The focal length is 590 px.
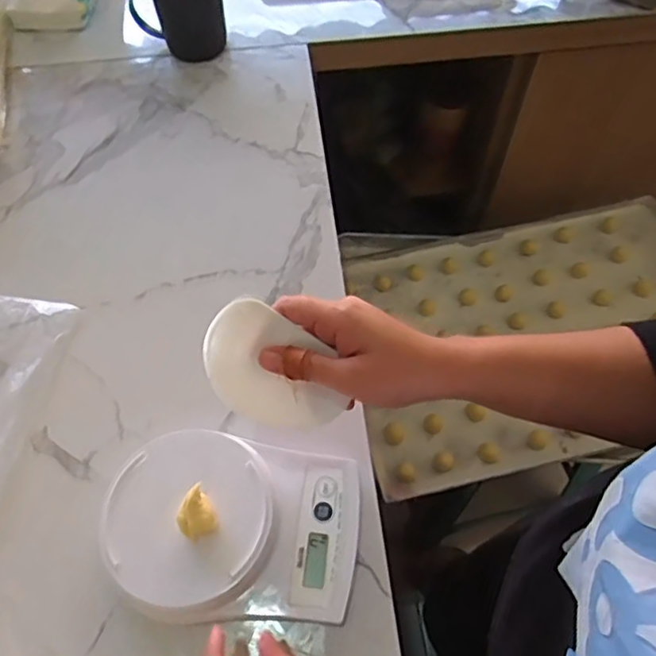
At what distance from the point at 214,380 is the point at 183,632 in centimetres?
19.1

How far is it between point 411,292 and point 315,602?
60.0 cm

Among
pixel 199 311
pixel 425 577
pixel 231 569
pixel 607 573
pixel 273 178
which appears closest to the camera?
pixel 607 573

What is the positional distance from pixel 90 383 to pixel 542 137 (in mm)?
786

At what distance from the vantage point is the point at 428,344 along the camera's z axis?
378 mm

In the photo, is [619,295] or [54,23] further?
[619,295]

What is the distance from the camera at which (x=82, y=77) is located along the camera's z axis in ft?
2.412

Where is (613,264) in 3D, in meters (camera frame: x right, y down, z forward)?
(0.460, -0.103, 0.953)

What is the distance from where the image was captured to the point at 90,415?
51.9cm

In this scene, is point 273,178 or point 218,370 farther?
point 273,178

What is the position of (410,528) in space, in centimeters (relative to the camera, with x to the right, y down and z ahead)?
(16.4, 40.0, 117.8)

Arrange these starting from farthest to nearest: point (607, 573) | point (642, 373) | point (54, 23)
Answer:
1. point (54, 23)
2. point (642, 373)
3. point (607, 573)

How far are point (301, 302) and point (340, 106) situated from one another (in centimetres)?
75.3

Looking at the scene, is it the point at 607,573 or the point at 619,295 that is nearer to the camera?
the point at 607,573

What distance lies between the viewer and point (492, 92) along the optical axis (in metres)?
0.879

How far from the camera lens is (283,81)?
0.737m

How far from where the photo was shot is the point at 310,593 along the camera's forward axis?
1.393 feet

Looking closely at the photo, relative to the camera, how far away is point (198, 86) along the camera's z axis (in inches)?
28.93

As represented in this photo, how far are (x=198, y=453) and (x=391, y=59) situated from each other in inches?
23.48

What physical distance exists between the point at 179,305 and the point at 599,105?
715 millimetres

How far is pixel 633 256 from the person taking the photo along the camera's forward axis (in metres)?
0.954

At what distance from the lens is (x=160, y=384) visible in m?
0.534

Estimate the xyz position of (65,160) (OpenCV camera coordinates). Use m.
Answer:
(-0.301, -0.192, 0.677)
